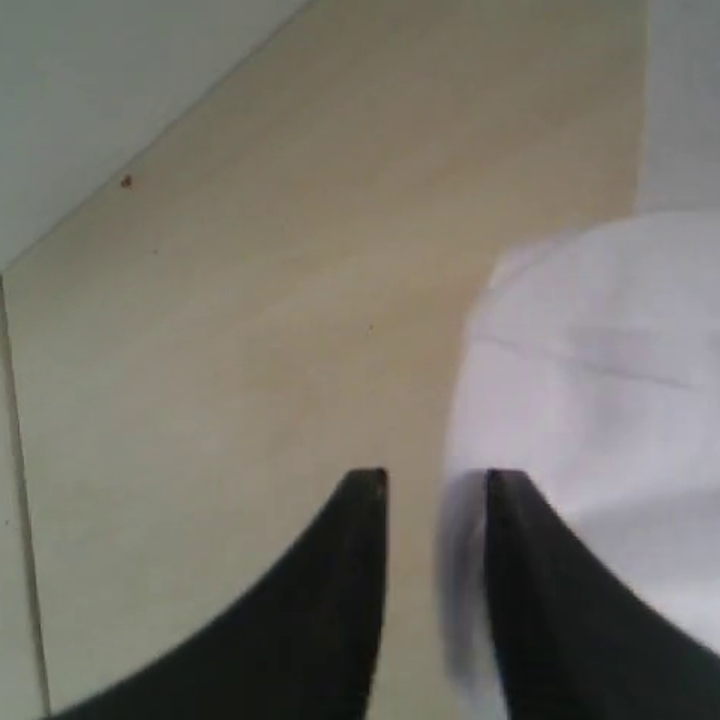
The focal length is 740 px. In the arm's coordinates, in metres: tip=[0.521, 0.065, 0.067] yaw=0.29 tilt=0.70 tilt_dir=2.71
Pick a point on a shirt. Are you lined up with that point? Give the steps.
Shirt: at (707, 449)
Spot straight below the gripper: (629, 469)
Gap right in the picture ≈ 0.020 m
Gap up in the picture ≈ 0.007 m
Picture right, in the arm's axes = (cos(yaw), sin(yaw)) = (cos(0.29), sin(0.29)) = (0.958, 0.286)
Picture up, in the arm's axes = (-sin(yaw), cos(yaw)) = (-0.286, 0.958)
Move = gap right × picture right + gap up × picture up = 0.020 × (0.958, 0.286) + 0.007 × (-0.286, 0.958) = (0.017, 0.012) m
Target = tip + move = (0.521, 0.065) + (0.017, 0.012) = (0.538, 0.077) m
Length of the move = √(0.017² + 0.012²) = 0.021 m
Lined up (within 0.02 m)? 0.021 ≥ 0.02, so no
